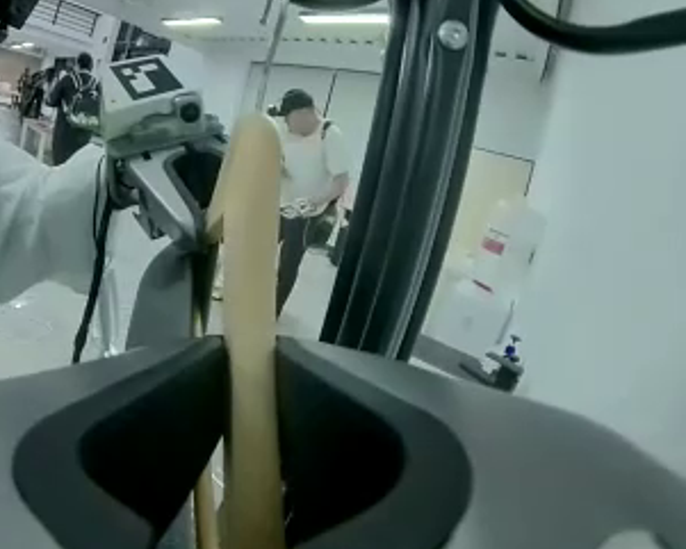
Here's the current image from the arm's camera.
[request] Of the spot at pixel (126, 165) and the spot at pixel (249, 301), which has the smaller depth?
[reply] The spot at pixel (249, 301).
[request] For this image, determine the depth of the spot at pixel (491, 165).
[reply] ~3.60 m.
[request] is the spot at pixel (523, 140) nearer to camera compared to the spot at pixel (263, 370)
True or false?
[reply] False.
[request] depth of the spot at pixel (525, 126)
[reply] ~3.44 m.
